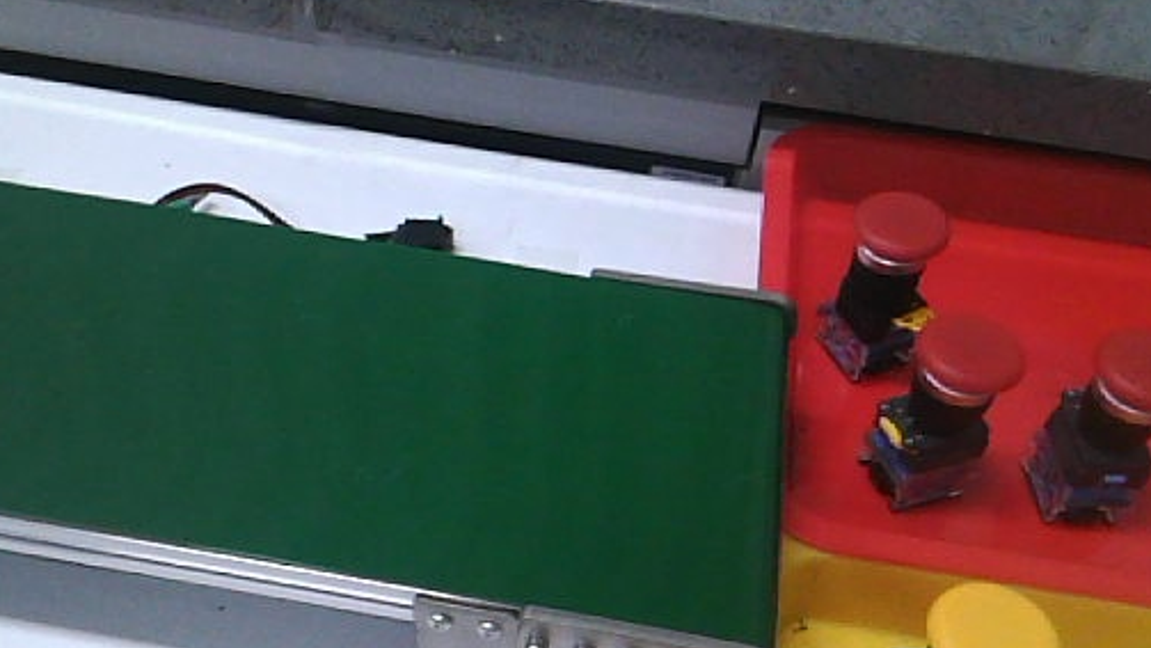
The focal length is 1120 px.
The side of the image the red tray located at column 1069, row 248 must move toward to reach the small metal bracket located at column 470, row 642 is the left.
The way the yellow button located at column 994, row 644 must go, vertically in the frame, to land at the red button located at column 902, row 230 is up.
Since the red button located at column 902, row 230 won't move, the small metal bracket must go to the right in the image to meet it.
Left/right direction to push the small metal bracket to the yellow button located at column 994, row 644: right.
